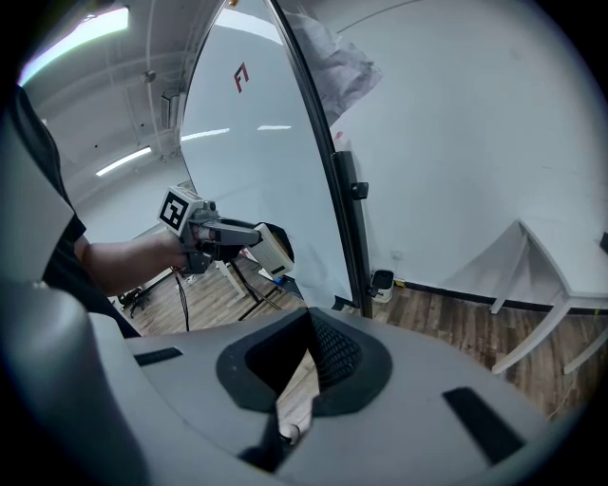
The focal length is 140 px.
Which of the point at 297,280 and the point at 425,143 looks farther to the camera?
the point at 425,143

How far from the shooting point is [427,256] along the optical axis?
2.960ft

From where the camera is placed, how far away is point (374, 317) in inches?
39.78

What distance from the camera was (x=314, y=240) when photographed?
1.004 ft

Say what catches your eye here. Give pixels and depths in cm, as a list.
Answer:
- eraser [273,250]: 26.9 cm

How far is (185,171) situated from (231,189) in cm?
462.7

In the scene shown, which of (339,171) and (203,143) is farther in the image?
(203,143)

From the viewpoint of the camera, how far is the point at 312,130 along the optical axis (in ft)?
0.597

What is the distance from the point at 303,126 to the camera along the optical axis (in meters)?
0.187

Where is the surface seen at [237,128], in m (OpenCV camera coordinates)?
(-0.169, -0.276, 0.281)

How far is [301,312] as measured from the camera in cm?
9.4

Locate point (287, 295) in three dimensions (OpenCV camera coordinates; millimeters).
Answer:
(-214, 633, 1550)

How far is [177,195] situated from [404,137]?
1085 millimetres

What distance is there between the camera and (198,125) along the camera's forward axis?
42.2cm

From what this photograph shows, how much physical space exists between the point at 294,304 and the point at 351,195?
4.726 ft

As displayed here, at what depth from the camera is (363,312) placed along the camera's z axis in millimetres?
302

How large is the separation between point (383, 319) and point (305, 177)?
120.7 cm

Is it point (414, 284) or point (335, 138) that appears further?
point (414, 284)
